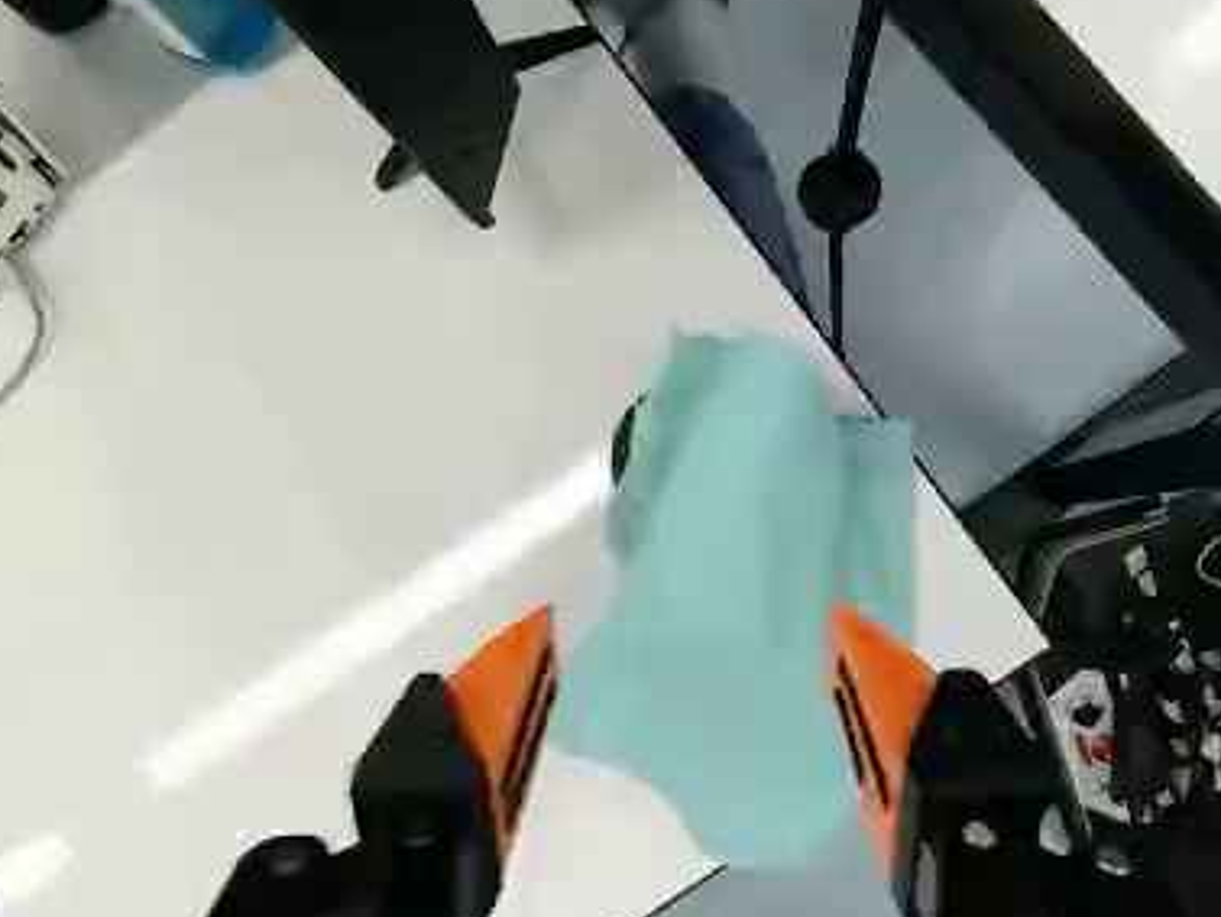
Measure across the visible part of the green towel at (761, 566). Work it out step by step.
Actual size ≈ 23.8 cm
Opposite edges: (686, 823), (818, 376)
Apparent size = √((818 − 686)² + (823 − 376)²) = 466 px
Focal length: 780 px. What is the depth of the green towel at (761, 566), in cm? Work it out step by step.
Depth = focal length × actual size / apparent size = 780 × 23.8 / 466 = 39.8 cm
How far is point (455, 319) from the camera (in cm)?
44.7
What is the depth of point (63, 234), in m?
0.479
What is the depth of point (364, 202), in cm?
45.8
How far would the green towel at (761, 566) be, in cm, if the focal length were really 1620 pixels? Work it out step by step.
Depth = focal length × actual size / apparent size = 1620 × 23.8 / 466 = 82.7 cm
